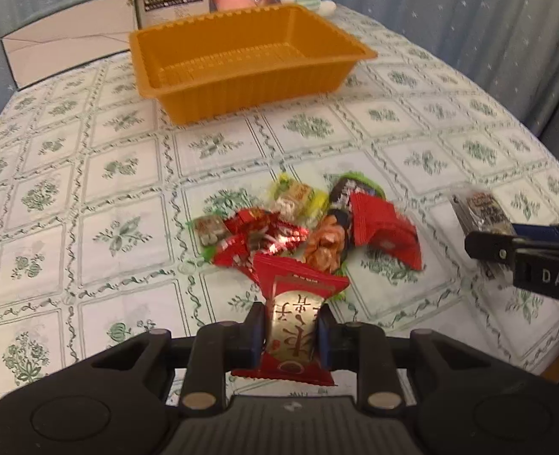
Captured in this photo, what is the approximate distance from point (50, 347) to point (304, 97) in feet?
1.224

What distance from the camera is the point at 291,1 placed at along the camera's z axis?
499 mm

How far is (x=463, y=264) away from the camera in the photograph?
0.769ft

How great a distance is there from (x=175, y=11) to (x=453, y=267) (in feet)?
1.967

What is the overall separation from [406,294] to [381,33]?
571 millimetres

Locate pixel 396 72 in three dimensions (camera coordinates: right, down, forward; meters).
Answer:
(0.184, -0.249, 0.438)

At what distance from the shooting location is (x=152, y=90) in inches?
10.26

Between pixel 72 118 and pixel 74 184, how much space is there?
0.463 ft

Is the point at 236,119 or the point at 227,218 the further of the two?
the point at 236,119

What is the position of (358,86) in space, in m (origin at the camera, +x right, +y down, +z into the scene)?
(0.106, -0.193, 0.395)

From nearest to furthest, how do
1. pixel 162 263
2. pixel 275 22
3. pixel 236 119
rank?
pixel 162 263 → pixel 236 119 → pixel 275 22

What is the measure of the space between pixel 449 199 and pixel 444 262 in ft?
0.251

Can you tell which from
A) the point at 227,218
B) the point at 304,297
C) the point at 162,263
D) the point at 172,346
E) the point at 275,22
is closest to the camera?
the point at 172,346

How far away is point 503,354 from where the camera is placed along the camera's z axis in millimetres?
186

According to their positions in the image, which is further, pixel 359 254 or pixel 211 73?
pixel 211 73

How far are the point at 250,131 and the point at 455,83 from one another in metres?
0.379

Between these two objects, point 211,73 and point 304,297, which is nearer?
point 304,297

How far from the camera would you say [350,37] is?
1.170ft

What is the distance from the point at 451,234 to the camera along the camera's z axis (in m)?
0.253

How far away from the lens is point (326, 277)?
160 millimetres

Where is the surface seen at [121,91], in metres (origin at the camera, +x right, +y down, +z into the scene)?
(-0.222, -0.191, 0.376)

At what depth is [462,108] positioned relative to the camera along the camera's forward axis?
1.281 feet

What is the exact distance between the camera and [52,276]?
8.44 inches
